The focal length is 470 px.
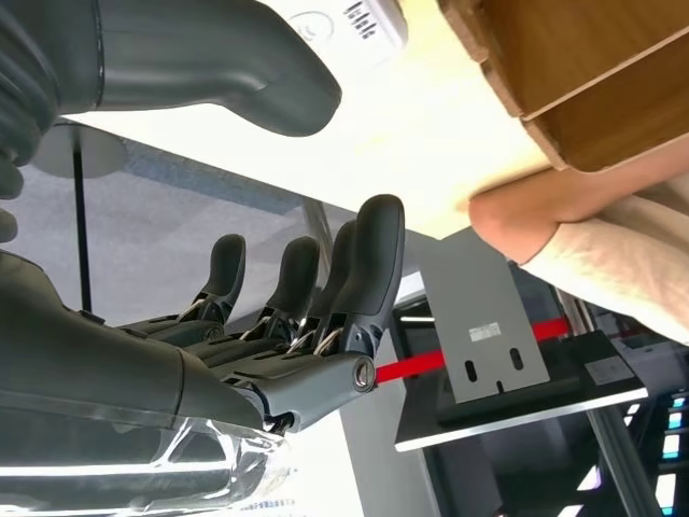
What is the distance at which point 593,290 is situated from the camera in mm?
481

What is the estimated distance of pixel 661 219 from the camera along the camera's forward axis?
0.497 meters

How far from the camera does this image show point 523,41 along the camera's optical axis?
157 millimetres

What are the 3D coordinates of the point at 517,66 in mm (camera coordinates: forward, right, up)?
(158, 58, 65)

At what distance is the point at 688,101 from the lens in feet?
0.500

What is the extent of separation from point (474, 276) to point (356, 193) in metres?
0.692

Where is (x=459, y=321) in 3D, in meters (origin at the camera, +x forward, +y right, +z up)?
(1.054, 0.258, -0.142)

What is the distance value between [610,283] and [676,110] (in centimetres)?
35.9

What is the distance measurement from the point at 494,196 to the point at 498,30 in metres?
0.366

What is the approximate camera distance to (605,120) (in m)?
0.166

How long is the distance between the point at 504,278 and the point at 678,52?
0.927m

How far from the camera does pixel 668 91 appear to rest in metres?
0.156

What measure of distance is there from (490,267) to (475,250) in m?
0.054

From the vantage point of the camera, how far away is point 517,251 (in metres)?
0.502

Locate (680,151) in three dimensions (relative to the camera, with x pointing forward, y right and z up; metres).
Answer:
(0.504, 0.359, 0.114)

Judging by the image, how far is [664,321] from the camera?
456mm

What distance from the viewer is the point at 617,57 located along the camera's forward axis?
0.462ft

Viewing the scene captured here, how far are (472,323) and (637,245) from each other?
59.5cm
